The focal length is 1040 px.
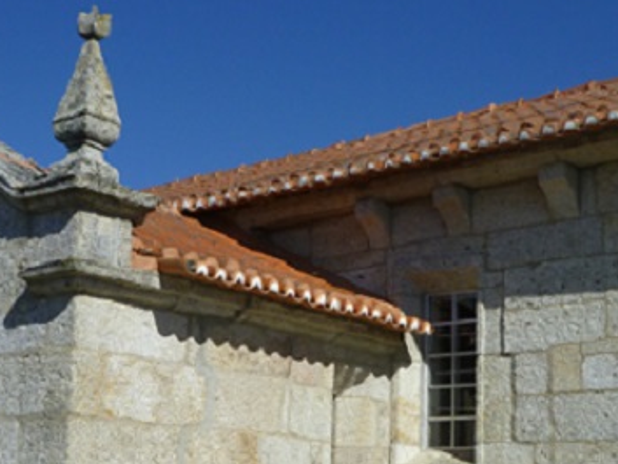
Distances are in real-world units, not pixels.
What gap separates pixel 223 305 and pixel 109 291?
940mm

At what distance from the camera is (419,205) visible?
8.45 meters

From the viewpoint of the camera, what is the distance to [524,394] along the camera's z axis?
299 inches

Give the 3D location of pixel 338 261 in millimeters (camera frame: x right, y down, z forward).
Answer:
(247, 259, 8881)

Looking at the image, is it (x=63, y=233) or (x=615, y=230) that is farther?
(x=615, y=230)

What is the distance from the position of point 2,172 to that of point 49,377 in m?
1.37

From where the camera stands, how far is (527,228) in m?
7.86

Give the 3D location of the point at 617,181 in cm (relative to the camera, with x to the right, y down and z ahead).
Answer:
(214, -34, 754)

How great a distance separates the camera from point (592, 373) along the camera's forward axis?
7291mm

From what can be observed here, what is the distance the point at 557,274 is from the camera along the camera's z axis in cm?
764

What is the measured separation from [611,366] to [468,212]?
1.64 m

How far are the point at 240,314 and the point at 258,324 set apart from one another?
244 mm

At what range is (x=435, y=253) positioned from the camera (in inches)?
326

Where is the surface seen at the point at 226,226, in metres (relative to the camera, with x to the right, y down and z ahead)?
(-0.75, -0.04, 9.50)

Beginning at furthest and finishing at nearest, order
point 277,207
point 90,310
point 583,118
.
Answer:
point 277,207, point 583,118, point 90,310

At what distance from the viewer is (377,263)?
8584mm

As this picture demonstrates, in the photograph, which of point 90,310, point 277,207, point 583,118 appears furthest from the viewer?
point 277,207

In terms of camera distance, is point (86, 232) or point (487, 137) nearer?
point (86, 232)

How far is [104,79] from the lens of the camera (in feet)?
21.1

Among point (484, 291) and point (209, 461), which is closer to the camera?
point (209, 461)

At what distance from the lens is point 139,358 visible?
20.3 ft

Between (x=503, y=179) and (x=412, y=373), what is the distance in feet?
5.46

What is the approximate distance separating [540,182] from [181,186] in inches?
186
